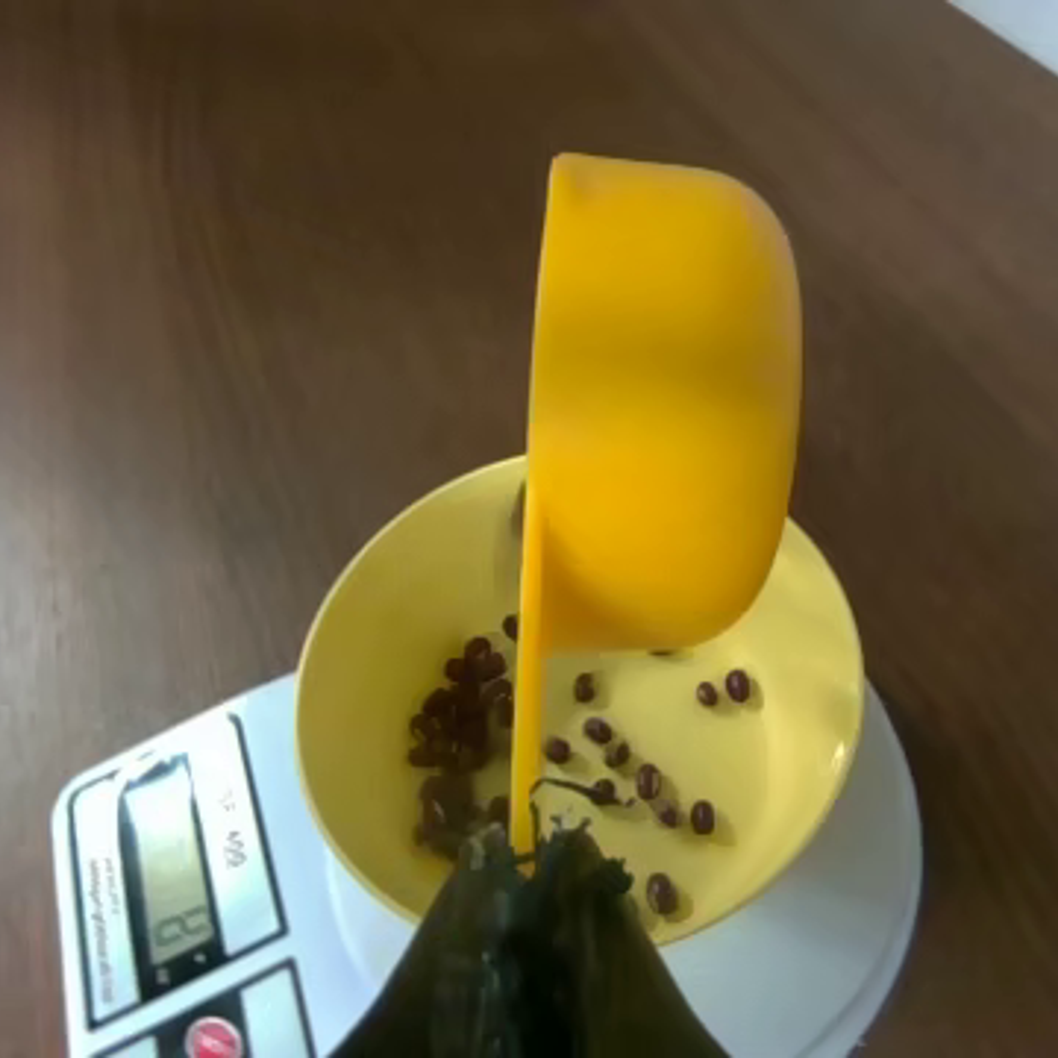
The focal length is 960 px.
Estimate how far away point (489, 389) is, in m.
0.378
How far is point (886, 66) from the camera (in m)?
0.482
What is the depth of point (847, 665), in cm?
19.2
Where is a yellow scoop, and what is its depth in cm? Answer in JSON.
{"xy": [665, 327], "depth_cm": 10.3}
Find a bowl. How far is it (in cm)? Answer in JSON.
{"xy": [750, 759], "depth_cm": 22.8}
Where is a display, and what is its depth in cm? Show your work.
Position in the image: (177, 909)
Edges: (153, 774), (182, 954)
Size in pixels = sqrt((182 - 153)^2 + (954 - 774)^2) = 182 px
Actual size ≈ 5.1 cm
Distance = focal length * actual size / size in pixels = 960 * 5.1 / 182 = 26.9 cm
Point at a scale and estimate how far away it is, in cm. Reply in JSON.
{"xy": [236, 944], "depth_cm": 24.0}
